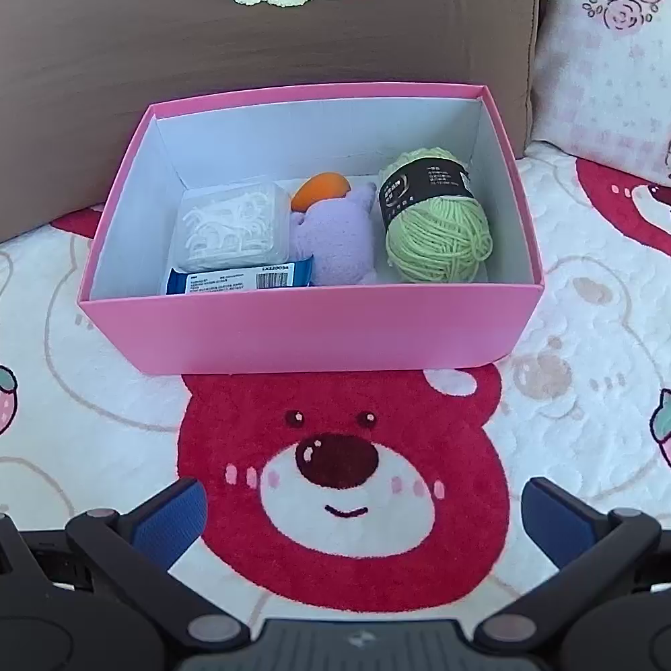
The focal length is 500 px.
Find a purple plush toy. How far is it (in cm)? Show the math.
Pixel: (333, 234)
Opposite edges: (290, 235), (373, 234)
Apparent size = sqrt((373 - 290)**2 + (235 - 234)**2) = 83 px
Actual size ~ 6.4 cm
Depth = focal length * actual size / apparent size = 500 * 6.4 / 83 = 38.6 cm
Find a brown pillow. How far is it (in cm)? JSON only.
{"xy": [60, 46], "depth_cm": 32.3}
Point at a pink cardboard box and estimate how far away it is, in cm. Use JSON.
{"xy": [285, 134], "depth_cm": 39.8}
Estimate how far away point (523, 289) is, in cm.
27.0
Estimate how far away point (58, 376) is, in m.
0.363
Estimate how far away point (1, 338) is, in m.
0.379
